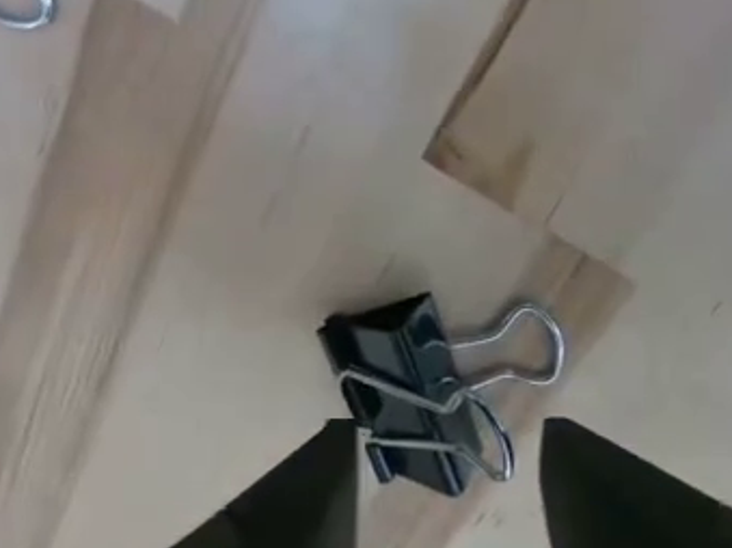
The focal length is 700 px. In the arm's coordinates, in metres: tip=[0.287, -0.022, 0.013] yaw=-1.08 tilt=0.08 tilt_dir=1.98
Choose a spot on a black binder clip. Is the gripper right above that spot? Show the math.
Black binder clip: pixel (404, 393)
Spot straight below the gripper: (463, 388)
Error right in the picture: about -0.011 m
Error up in the picture: about 0.000 m
Picture right, in the arm's axes = (cos(yaw), sin(yaw)) = (cos(-1.08), sin(-1.08)) = (0.471, -0.882)
Picture up, in the arm's axes = (-sin(yaw), cos(yaw)) = (0.882, 0.471)
Move = error right * picture right + error up * picture up = -0.011 * (0.471, -0.882) + 0.000 * (0.882, 0.471) = (-0.005, 0.010) m
Goal = tip + move = (0.287, -0.022) + (-0.005, 0.010) = (0.282, -0.012) m
Distance to move = sqrt((-0.005)^2 + 0.010^2) = 0.011 m
Lined up (within 0.02 m)? 0.011 < 0.02, so yes
